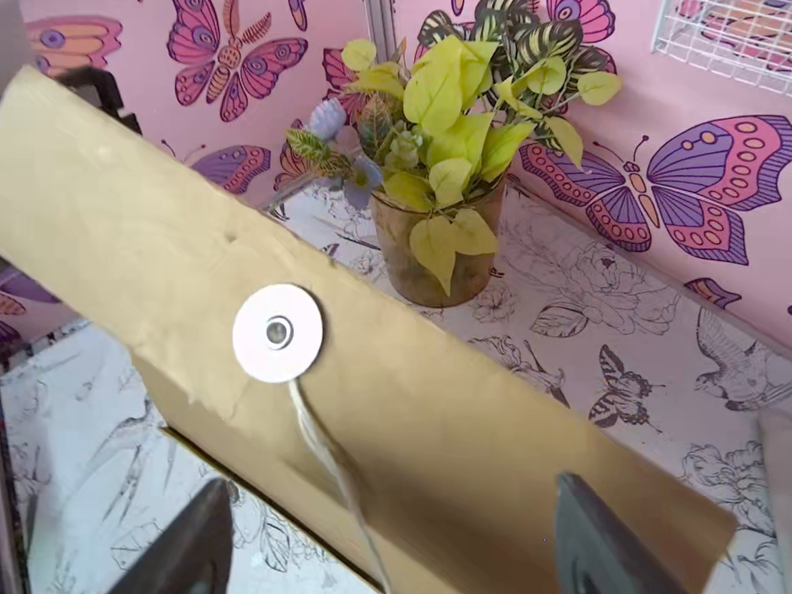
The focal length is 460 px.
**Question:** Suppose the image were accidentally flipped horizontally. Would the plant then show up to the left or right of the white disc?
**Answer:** left

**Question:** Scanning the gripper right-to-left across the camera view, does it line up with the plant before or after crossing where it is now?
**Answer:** before

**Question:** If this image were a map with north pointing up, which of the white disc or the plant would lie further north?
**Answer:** the plant

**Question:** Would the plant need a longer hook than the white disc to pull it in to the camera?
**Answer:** yes

